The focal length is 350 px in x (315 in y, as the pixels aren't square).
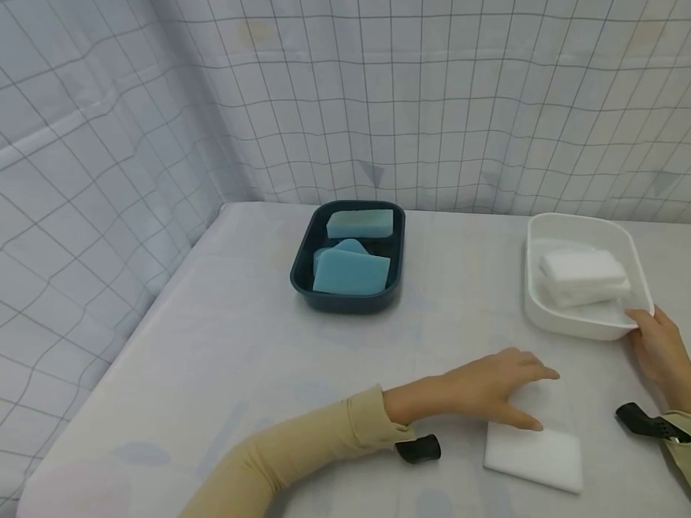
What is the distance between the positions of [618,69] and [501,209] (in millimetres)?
333

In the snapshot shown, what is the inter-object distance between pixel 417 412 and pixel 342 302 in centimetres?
24.2

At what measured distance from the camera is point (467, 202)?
747 mm

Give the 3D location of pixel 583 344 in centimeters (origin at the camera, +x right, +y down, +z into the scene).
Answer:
(33.8, 13.5, 46.1)

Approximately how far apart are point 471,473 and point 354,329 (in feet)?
0.79

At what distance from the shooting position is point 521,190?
673 millimetres

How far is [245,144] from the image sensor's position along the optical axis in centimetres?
69.4

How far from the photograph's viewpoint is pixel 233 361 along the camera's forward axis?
50.1cm

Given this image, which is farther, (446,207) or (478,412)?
(446,207)

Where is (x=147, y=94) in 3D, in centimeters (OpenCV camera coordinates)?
(-28.2, -26.4, 55.8)

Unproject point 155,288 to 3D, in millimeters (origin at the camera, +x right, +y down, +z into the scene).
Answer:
(-303, 52, 627)

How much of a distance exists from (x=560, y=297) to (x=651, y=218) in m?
0.39

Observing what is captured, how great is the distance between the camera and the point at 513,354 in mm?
380

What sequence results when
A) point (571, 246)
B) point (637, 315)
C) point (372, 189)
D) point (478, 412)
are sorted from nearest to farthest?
point (478, 412), point (637, 315), point (571, 246), point (372, 189)

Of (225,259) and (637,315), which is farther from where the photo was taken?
(225,259)

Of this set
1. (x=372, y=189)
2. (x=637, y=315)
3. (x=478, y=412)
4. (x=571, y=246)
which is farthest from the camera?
(x=372, y=189)

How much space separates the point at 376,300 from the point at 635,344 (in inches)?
14.80

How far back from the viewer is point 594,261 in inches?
18.73

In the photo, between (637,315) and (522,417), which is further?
(637,315)

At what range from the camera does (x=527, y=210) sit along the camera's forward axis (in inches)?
27.65

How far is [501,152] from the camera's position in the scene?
0.64 m

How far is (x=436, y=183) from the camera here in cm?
71.4

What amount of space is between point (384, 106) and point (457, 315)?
41.0 cm
